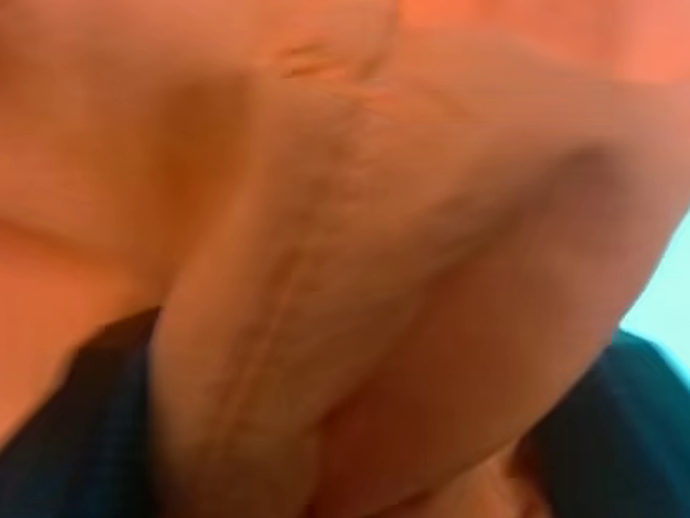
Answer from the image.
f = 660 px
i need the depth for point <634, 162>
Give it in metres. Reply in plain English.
Roughly 0.065 m.
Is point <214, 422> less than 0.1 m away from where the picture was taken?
yes
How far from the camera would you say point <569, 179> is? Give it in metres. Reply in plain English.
Around 0.062 m.
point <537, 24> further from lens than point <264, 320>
yes
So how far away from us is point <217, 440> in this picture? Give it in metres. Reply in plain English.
Roughly 0.066 m from the viewpoint.
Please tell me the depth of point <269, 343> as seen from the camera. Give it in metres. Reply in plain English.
0.062 m or so.
